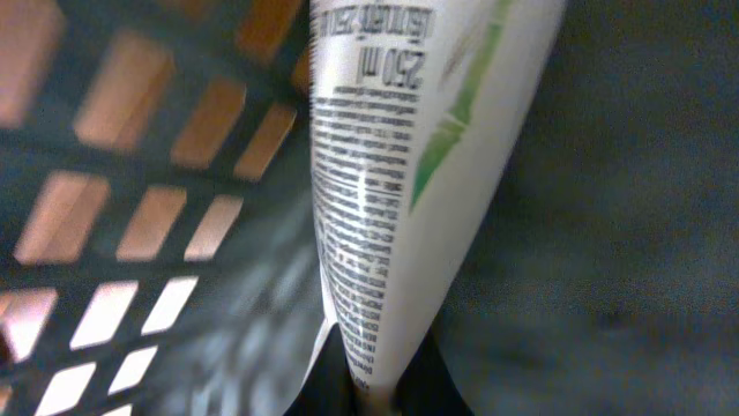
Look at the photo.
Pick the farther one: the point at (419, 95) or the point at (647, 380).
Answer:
The point at (647, 380)
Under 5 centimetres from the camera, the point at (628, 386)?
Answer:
No
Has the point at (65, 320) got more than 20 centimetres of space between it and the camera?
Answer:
No
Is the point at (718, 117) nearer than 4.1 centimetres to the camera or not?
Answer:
No
